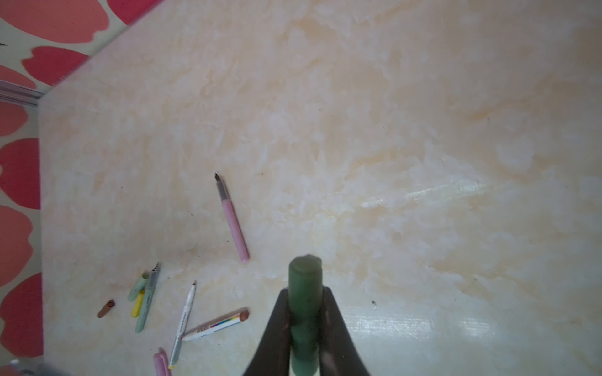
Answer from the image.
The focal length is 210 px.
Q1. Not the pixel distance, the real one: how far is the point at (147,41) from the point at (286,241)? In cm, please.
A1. roughly 42.6 centimeters

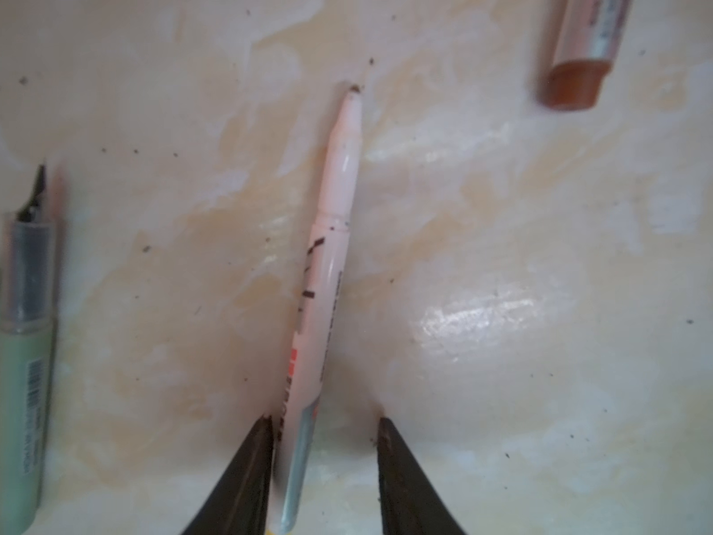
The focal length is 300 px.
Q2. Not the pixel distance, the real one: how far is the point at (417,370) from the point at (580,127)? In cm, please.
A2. roughly 7.3 centimeters

